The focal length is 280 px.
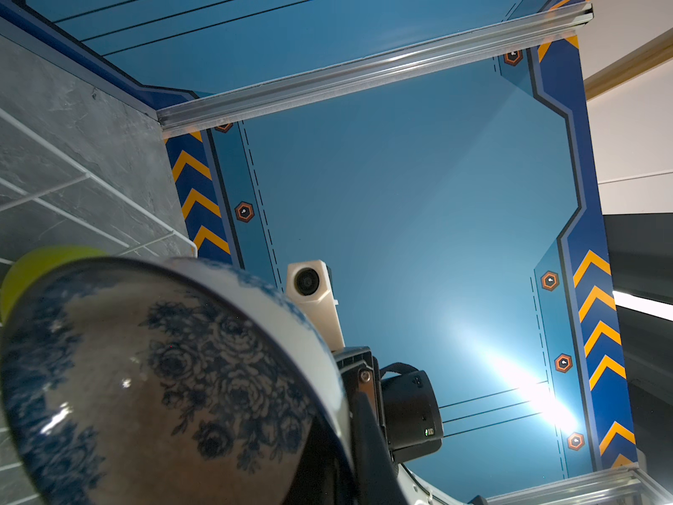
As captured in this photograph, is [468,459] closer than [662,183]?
Yes

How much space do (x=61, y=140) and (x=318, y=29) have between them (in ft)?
1.335

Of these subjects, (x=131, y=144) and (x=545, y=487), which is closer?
(x=131, y=144)

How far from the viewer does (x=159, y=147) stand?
56.6cm

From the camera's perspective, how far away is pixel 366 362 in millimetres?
197

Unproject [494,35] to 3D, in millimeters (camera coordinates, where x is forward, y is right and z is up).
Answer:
(590, 342, 437)

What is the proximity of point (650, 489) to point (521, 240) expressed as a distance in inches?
24.61

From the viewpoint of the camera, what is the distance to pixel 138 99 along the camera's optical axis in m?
0.566

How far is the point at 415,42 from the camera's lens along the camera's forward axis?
583 mm

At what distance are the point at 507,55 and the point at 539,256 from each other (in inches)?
17.15

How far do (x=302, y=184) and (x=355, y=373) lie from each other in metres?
0.529

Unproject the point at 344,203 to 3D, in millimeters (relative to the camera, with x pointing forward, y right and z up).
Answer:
(660, 20, 107)

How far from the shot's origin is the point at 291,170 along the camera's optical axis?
0.659 metres

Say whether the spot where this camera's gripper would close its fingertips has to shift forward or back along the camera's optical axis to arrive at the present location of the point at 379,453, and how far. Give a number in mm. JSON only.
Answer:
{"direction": "back", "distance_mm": 27}

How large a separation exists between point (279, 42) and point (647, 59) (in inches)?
77.91

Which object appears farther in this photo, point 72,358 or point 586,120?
point 586,120

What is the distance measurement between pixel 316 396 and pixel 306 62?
641 mm

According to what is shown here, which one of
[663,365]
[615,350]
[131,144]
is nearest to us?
[131,144]

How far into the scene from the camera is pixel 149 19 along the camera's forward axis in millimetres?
392

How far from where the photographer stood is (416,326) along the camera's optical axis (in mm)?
679

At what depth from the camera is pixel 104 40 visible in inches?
16.11

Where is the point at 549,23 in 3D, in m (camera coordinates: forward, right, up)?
(0.585, 0.459, 0.460)

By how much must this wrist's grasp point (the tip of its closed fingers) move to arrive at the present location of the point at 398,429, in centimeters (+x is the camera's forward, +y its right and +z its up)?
(15.6, 5.4, -9.7)

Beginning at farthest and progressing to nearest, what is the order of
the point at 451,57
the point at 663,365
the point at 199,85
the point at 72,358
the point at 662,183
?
the point at 663,365 → the point at 662,183 → the point at 451,57 → the point at 199,85 → the point at 72,358

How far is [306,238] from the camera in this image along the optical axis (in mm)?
670

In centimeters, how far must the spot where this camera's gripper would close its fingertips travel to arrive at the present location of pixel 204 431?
6.3

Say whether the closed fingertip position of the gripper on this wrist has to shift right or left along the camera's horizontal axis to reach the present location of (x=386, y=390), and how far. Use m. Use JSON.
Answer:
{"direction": "right", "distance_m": 0.046}
